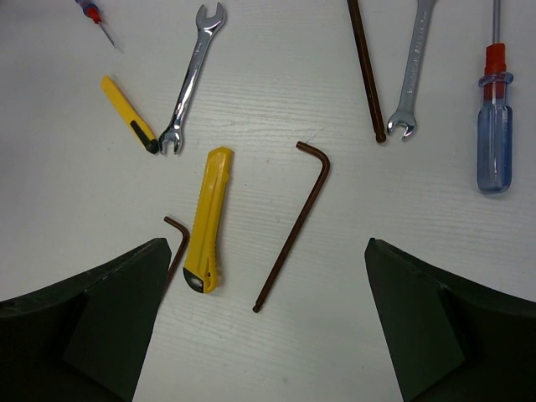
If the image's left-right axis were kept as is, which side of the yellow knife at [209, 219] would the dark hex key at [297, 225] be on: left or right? Right.
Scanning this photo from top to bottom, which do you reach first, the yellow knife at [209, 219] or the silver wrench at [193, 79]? The silver wrench.
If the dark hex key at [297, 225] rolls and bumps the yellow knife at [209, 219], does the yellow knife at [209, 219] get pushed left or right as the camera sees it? Left.
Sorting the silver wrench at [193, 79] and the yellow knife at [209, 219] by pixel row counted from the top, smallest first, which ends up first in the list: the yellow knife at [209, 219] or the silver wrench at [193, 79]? The silver wrench.
